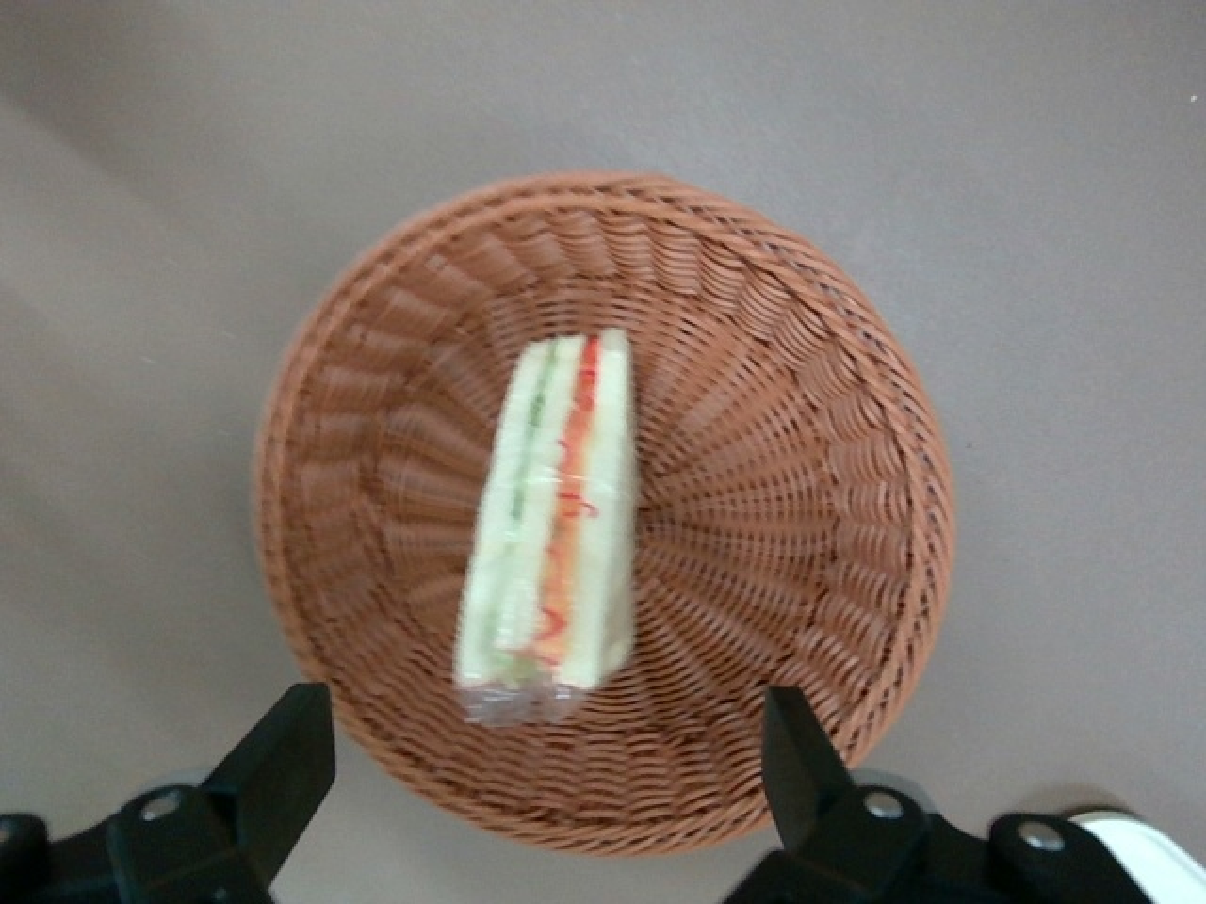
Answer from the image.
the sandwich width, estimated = 0.058m
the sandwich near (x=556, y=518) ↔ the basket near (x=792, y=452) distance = 0.124m
